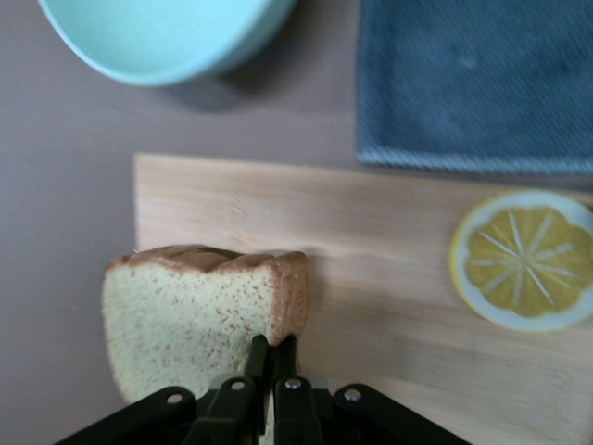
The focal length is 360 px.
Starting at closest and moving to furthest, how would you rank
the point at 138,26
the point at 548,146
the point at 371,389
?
the point at 371,389 < the point at 548,146 < the point at 138,26

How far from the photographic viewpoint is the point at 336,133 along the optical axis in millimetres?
177

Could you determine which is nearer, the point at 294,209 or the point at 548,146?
the point at 548,146

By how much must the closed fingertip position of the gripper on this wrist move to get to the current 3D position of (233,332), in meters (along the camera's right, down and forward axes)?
(-0.019, -0.011, -0.003)

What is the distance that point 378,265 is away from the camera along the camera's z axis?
17.0 cm

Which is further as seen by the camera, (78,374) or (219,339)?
(78,374)

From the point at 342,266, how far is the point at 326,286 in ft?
0.044

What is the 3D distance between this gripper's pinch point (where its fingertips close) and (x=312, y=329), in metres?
0.031

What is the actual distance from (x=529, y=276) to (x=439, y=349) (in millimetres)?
52

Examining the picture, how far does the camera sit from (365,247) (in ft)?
0.560

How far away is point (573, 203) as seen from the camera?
0.135 meters

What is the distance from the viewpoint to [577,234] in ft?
0.447

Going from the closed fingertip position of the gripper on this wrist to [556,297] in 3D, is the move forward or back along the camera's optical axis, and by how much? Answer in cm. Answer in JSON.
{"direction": "back", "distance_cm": 2.1}

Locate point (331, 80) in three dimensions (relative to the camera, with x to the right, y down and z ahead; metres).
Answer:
(0.016, -0.070, 0.175)

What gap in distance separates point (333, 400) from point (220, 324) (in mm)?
70

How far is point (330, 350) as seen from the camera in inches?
7.35

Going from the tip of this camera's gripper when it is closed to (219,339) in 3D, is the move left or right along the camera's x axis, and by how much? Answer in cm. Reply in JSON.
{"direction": "left", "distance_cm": 2.6}

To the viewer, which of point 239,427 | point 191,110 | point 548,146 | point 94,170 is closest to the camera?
point 239,427

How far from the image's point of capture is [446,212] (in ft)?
0.509

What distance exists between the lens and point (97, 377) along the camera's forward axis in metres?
0.271

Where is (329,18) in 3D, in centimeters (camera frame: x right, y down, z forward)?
(1.5, -9.8, 17.0)

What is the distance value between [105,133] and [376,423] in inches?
8.89

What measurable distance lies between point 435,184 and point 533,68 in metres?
0.058

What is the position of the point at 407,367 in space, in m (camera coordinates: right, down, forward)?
(0.053, 0.070, 0.174)

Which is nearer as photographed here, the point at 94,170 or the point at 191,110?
the point at 191,110

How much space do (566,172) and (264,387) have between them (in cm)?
14.7

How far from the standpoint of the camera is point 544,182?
149 millimetres
